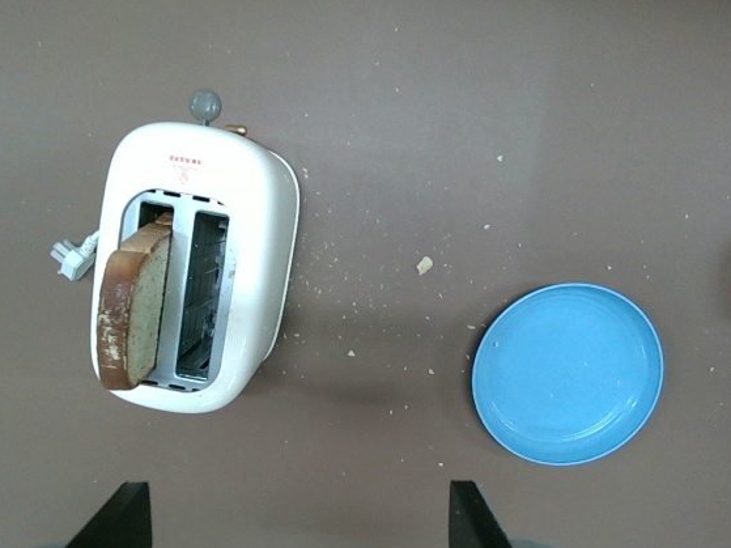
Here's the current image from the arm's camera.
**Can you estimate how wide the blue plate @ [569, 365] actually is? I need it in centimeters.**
19.5cm

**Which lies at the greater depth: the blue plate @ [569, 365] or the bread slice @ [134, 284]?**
the blue plate

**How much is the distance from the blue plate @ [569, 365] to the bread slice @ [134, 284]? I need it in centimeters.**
44.7cm

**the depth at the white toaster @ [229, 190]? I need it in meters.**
0.364m

